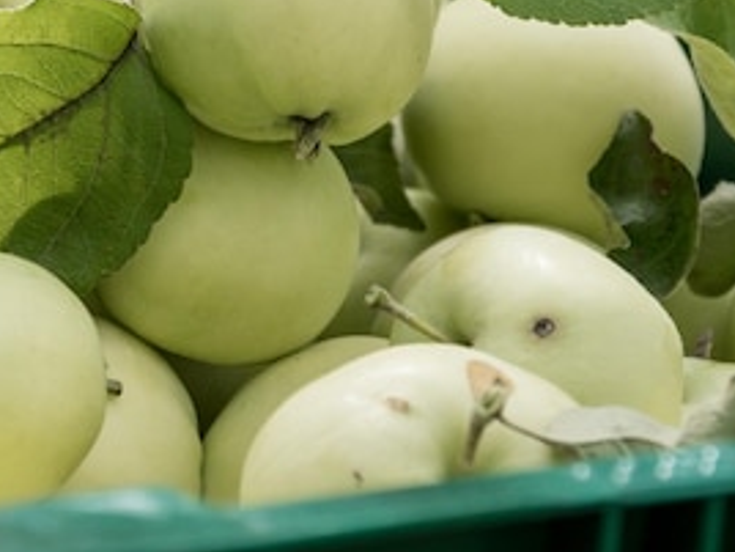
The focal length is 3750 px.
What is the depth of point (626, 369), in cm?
74.4
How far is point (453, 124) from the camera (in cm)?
86.0
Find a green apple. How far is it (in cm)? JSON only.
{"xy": [396, 427], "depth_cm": 68.3}
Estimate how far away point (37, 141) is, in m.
0.766
